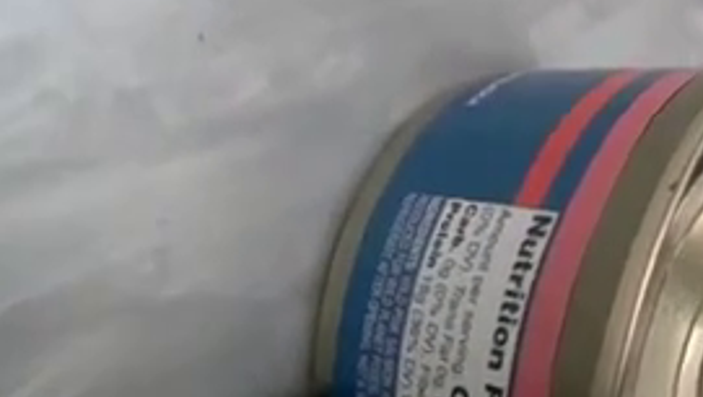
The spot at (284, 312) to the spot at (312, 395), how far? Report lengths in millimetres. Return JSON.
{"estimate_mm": 14}
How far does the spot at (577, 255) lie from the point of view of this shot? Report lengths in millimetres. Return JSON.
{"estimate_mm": 93}
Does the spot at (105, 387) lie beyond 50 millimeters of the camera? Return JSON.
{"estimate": true}
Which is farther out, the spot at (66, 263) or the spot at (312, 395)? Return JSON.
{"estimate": "spot at (312, 395)"}
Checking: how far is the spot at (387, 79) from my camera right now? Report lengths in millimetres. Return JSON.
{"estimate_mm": 108}
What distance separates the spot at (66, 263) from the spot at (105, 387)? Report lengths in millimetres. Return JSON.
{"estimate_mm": 13}
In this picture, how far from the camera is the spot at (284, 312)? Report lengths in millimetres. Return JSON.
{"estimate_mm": 101}
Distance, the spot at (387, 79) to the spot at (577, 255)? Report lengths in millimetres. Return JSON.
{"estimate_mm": 33}
